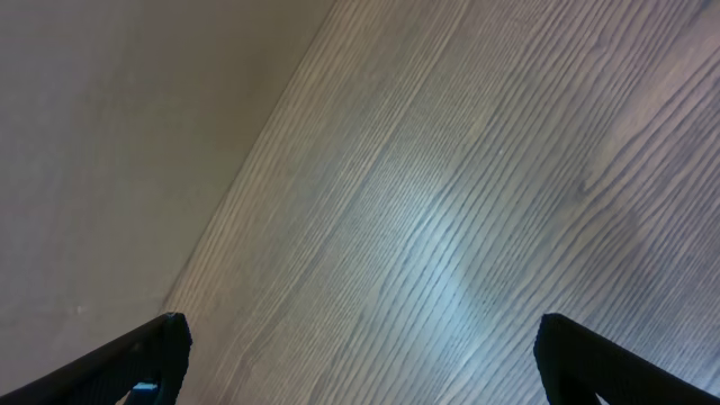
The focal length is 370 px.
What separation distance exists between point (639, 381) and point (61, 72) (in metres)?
0.39

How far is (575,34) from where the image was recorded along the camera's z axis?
378 mm

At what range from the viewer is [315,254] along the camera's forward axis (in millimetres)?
457

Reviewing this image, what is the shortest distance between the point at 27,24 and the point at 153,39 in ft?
0.30

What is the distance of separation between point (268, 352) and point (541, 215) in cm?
36.5

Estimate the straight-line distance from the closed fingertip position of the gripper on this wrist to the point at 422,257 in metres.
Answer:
0.33

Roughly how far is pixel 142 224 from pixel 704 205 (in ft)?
1.90

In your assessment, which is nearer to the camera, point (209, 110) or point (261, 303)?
point (209, 110)

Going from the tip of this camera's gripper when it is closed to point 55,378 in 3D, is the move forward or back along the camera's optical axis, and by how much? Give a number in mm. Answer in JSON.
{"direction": "back", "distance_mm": 34}

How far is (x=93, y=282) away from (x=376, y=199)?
0.34 m

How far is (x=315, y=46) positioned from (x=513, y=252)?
357 mm

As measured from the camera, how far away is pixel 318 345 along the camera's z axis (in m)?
0.45

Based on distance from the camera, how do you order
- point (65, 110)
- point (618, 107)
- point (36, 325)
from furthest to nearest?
point (36, 325), point (618, 107), point (65, 110)

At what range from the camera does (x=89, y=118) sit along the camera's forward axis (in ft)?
1.05

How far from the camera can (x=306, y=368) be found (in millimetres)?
447

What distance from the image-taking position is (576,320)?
13.91 inches

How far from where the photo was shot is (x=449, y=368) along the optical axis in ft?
1.28

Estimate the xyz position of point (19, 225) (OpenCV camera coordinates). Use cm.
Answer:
(-29.9, 2.2, 32.0)

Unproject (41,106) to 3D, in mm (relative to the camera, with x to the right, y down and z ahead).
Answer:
(-251, -75, 287)

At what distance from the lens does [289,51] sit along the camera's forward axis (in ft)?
1.54

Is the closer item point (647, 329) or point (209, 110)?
point (647, 329)

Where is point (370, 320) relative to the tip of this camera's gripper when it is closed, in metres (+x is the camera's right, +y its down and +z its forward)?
(0.016, 0.104, 0.330)

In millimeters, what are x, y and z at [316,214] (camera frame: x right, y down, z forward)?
(-51, 17, 462)

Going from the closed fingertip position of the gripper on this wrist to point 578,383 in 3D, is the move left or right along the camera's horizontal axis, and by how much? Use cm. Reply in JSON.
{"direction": "right", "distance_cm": 4.9}

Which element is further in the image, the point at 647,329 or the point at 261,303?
the point at 261,303

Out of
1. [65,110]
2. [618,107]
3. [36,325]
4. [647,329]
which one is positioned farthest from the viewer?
[36,325]

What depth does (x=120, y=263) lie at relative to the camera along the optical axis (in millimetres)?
433
